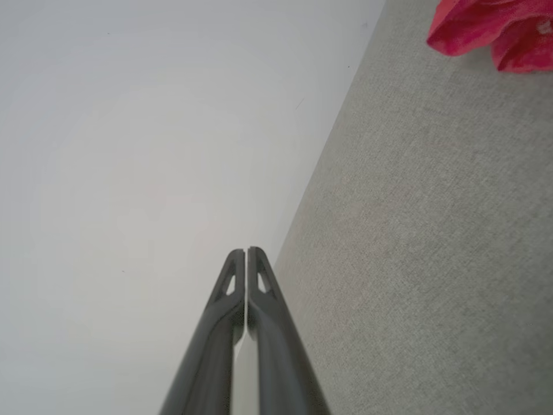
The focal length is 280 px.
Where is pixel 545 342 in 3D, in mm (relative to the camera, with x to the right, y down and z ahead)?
(115, 58, 131)

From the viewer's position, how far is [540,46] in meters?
0.147

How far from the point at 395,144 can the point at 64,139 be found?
0.500 m

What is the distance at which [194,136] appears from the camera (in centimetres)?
48.5

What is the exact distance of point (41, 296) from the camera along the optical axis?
0.531 metres

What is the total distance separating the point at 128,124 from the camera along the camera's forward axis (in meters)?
0.452

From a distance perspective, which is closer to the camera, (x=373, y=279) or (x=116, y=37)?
(x=373, y=279)

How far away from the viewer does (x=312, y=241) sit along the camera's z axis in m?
0.362

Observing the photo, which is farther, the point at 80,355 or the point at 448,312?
the point at 80,355

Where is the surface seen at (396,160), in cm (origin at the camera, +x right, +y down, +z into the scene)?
(9.4, -3.8, 24.1)

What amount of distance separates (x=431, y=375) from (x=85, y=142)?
21.31 inches

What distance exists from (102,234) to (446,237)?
22.07 inches

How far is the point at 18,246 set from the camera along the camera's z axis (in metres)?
0.479

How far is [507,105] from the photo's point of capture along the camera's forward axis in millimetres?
165

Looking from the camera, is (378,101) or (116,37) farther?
(116,37)

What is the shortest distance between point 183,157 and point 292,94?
226 mm

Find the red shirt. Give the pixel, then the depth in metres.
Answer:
(500, 31), 0.146 metres

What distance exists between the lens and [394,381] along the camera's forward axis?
0.655ft

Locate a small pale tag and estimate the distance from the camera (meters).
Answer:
(542,27), 0.143 meters
